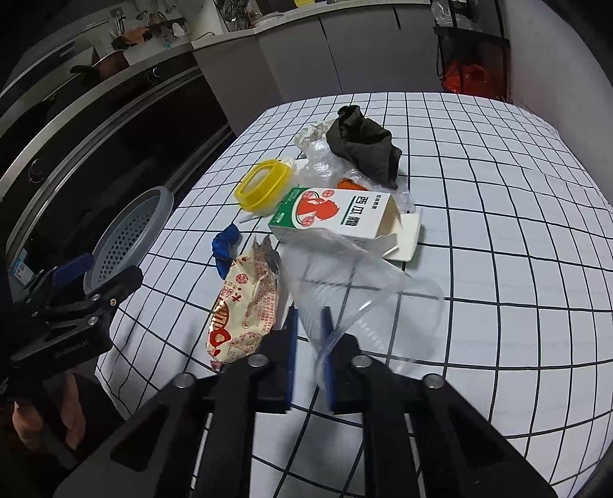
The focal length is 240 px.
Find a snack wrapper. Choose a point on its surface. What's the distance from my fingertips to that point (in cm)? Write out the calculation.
Where the fingertips would meet: at (309, 326), depth: about 12.9 cm
Snack wrapper: at (245, 305), depth: about 16.8 cm
Ahead = object depth - fingertip depth = 16.8 - 12.9 = 3.9 cm
Right of the fingertips: about -4.7 cm
Down from the fingertips: about -0.4 cm
Straight-line distance = sqrt(ahead^2 + right^2 + down^2) = sqrt(3.9^2 + (-4.7)^2 + (-0.4)^2) = 6.1 cm
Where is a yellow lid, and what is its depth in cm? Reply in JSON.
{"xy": [258, 194], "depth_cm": 23.9}
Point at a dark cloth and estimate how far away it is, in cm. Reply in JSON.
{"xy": [356, 139], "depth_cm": 20.5}
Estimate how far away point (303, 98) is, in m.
1.078
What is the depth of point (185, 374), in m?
0.067
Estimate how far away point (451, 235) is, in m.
0.171
